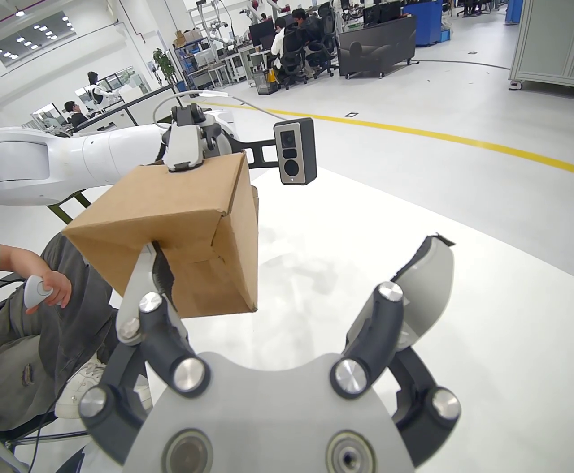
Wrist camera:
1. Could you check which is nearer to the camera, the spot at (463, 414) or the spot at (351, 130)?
the spot at (463, 414)
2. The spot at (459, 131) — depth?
154 centimetres
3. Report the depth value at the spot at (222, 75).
392 centimetres
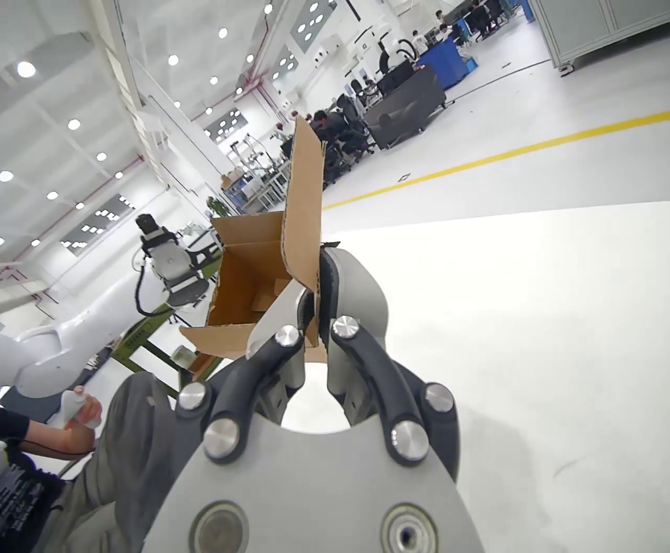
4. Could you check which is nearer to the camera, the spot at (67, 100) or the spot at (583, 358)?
the spot at (583, 358)
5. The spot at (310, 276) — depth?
11 centimetres
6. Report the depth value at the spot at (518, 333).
25 centimetres
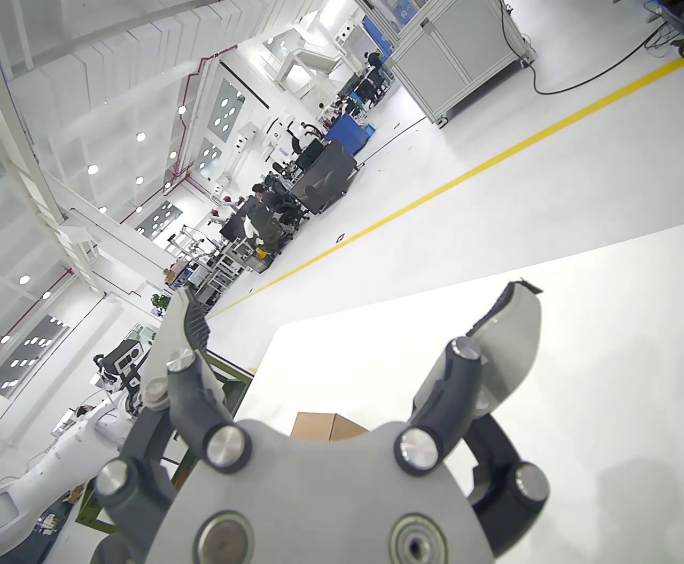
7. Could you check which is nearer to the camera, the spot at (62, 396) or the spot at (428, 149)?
the spot at (428, 149)
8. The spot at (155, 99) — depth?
425 centimetres
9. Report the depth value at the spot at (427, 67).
218 centimetres
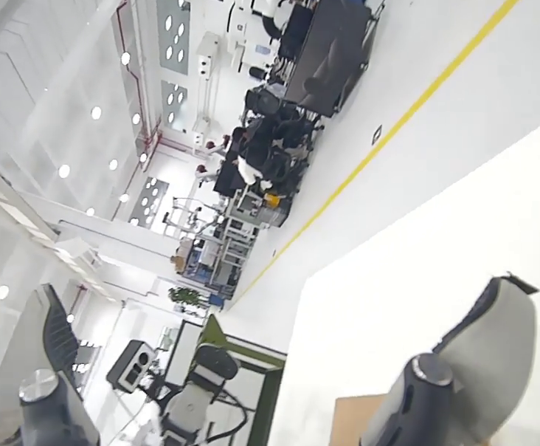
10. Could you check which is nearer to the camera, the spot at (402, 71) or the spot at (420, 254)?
the spot at (420, 254)
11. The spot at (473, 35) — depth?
175 centimetres
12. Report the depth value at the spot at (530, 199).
29 centimetres
